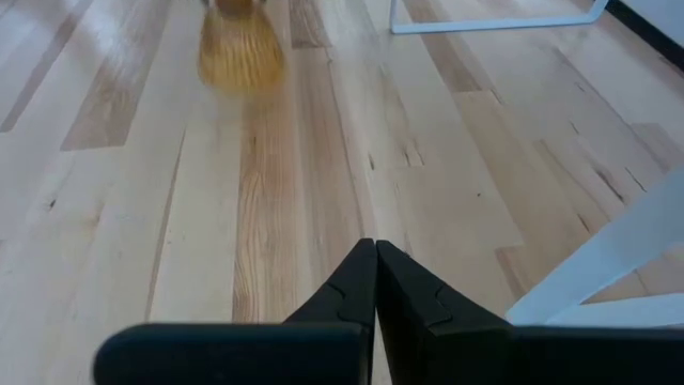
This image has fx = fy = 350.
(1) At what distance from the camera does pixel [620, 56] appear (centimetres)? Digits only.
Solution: 33.5
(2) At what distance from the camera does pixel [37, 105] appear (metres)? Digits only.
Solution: 0.283
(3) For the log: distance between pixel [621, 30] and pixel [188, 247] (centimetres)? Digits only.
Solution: 46.2
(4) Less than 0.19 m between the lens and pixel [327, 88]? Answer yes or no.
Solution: No
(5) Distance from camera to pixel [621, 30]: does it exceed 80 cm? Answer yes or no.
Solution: No
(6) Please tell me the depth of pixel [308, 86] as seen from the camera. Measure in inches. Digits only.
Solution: 11.9
